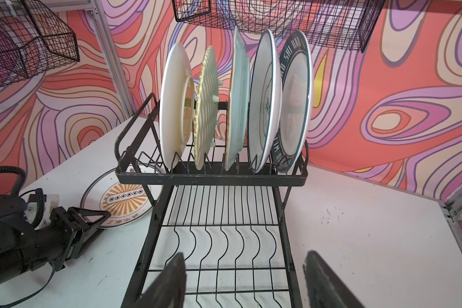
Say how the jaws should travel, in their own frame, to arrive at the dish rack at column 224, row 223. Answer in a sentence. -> The gripper should go 4.0 cm to the left, 26.0 cm down and 27.6 cm forward.
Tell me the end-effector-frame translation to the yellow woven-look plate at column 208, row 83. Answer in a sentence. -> Move 3.9 cm to the left, 5.0 cm up and 19.3 cm forward.
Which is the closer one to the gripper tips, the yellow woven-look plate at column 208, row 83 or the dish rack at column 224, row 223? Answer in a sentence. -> The fingertips lie closer to one of the yellow woven-look plate at column 208, row 83 and the dish rack at column 224, row 223: the yellow woven-look plate.
